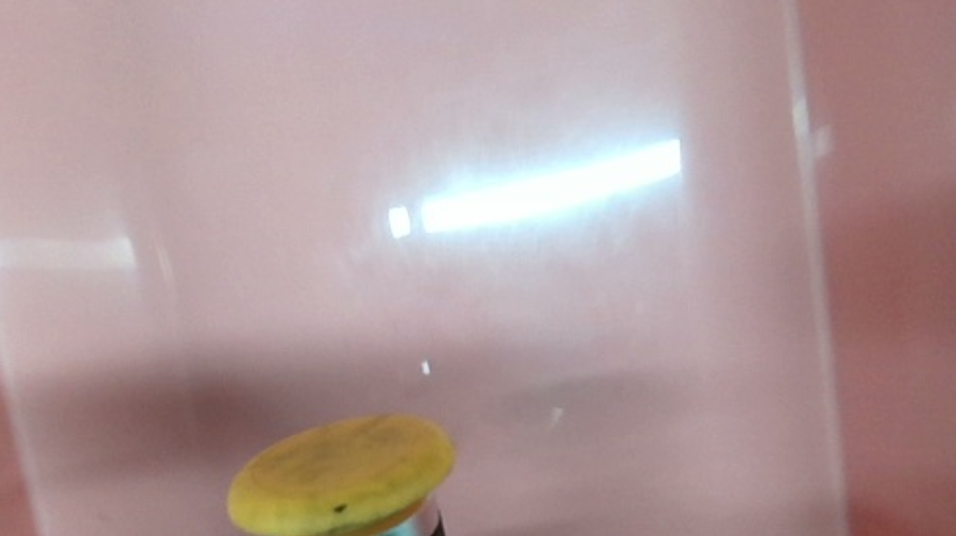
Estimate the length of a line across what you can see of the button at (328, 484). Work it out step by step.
True span ≈ 4.0 cm
Edge pixels: (228, 503), (454, 462)
Span in the image = √((454 − 228)² + (503 − 462)²) = 230 px
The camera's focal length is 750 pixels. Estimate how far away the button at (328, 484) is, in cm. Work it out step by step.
Depth = focal length × true span ÷ span in the image = 750 × 4.0 ÷ 230 = 13.0 cm
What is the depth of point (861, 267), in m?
0.172
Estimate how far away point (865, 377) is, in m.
0.178
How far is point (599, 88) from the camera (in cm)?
18.9
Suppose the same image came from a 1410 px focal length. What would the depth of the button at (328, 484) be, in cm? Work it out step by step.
Depth = focal length × true span ÷ span in the image = 1410 × 4.0 ÷ 230 = 24.5 cm
